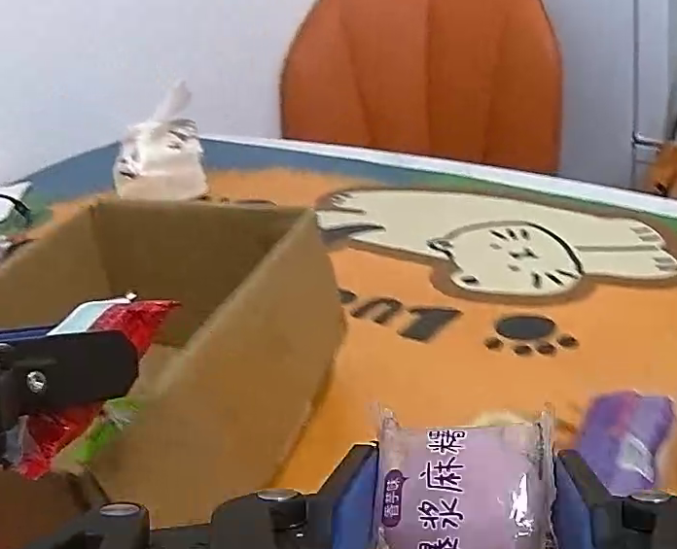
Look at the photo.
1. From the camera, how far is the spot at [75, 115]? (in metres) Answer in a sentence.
The distance from the camera to the spot at [75, 115] is 0.961 m.
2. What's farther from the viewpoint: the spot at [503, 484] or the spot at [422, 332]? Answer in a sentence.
Given the spot at [503, 484] and the spot at [422, 332], the farther one from the lens is the spot at [422, 332].
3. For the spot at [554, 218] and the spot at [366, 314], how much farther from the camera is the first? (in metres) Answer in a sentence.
Along the viewing axis, the spot at [554, 218] lies beyond the spot at [366, 314] by 0.097 m.
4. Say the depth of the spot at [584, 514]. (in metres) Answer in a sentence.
The distance between the lens and the spot at [584, 514] is 0.099 m.
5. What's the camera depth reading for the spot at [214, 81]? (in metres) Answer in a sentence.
Relative to the camera, the spot at [214, 81] sits at a depth of 1.122 m.
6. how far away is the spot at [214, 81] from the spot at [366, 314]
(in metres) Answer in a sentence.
The spot at [366, 314] and the spot at [214, 81] sit about 0.765 m from each other.
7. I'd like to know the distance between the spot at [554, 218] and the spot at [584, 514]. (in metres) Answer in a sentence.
Going straight from the spot at [554, 218] to the spot at [584, 514] covers 0.493 m.
